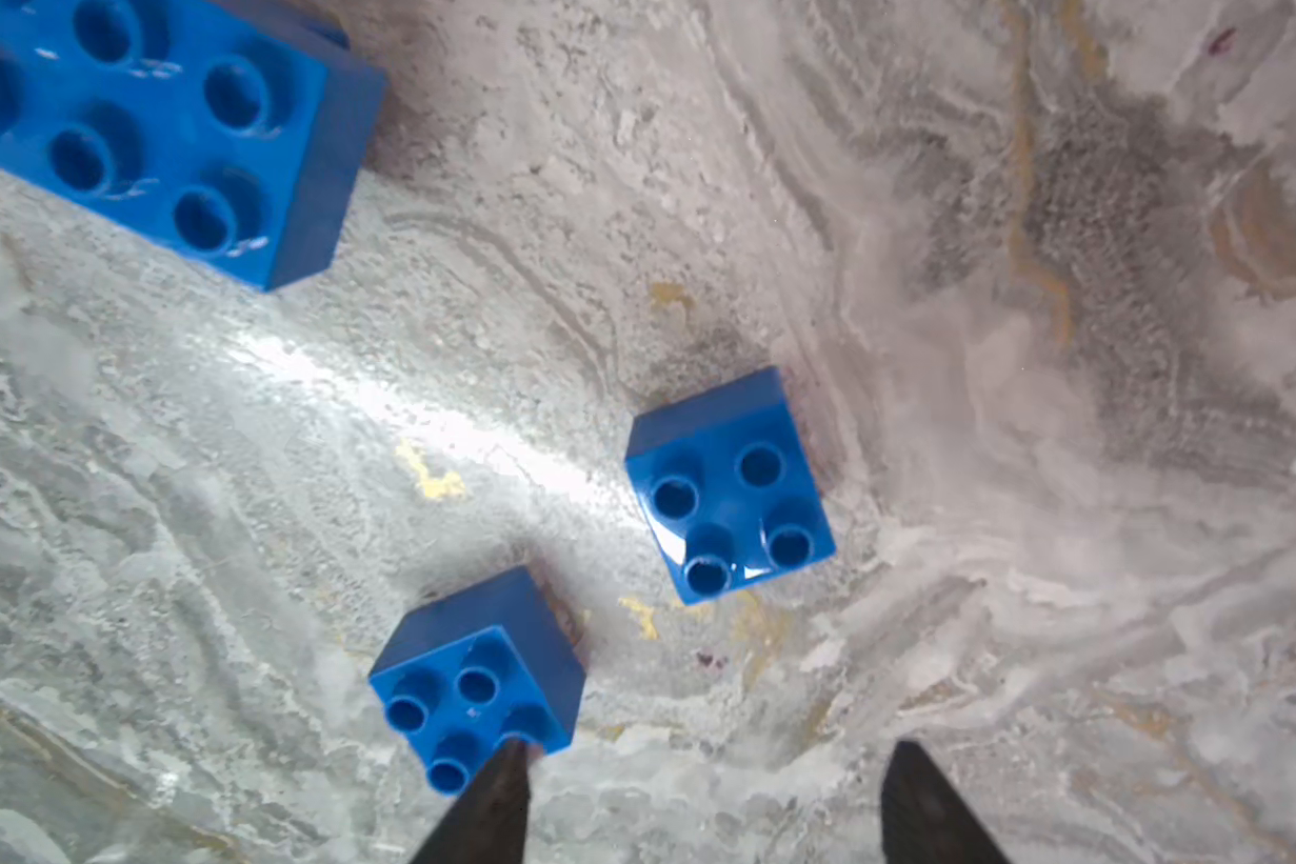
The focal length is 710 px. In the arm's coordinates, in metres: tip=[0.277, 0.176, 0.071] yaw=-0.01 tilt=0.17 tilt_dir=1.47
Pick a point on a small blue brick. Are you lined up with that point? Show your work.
Small blue brick: pixel (719, 471)
Where the gripper would land: (696, 608)
Gap right in the picture ≈ 0.005 m
Gap up in the picture ≈ 0.025 m
Picture right, in the arm's axes = (cos(yaw), sin(yaw)) = (cos(-0.01), sin(-0.01)) = (1.000, -0.010)
Picture up, in the arm's axes = (-sin(yaw), cos(yaw)) = (0.010, 1.000)
Move = gap right · picture right + gap up · picture up = 0.005 · (1.000, -0.010) + 0.025 · (0.010, 1.000) = (0.005, 0.025) m
Target = tip + move = (0.277, 0.176) + (0.005, 0.025) = (0.282, 0.201) m
Distance to move = √(0.005² + 0.025²) = 0.025 m
Lined up (within 0.02 m)? 0.025 ≥ 0.02, so no
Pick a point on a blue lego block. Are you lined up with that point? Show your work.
Blue lego block: pixel (95, 64)
Where the gripper would land: (696, 608)
Gap right in the picture ≈ -0.075 m
Gap up in the picture ≈ 0.085 m
Picture right, in the arm's axes = (cos(yaw), sin(yaw)) = (cos(-0.01), sin(-0.01)) = (1.000, -0.010)
Picture up, in the arm's axes = (-sin(yaw), cos(yaw)) = (0.010, 1.000)
Move = gap right · picture right + gap up · picture up = -0.075 · (1.000, -0.010) + 0.085 · (0.010, 1.000) = (-0.074, 0.086) m
Target = tip + move = (0.277, 0.176) + (-0.074, 0.086) = (0.203, 0.262) m
Distance to move = √((-0.074)² + 0.086²) = 0.113 m
Lined up (within 0.02 m)? 0.113 ≥ 0.02, so no
